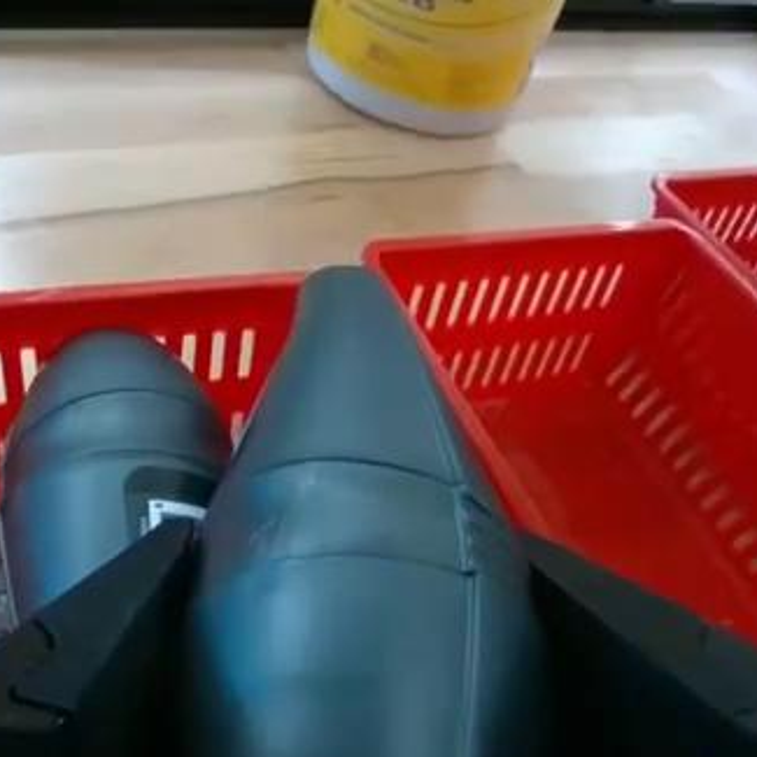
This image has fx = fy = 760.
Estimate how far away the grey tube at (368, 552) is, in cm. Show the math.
Real size ≈ 3.7 cm
Edge pixels: (201, 552), (522, 552)
Size in the image = 522 - 201 = 321 px
Distance = focal length · real size / size in the image = 760 · 3.7 / 321 = 8.8 cm
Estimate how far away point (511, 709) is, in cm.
7.3
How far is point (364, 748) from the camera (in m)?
0.068
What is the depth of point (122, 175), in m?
0.248
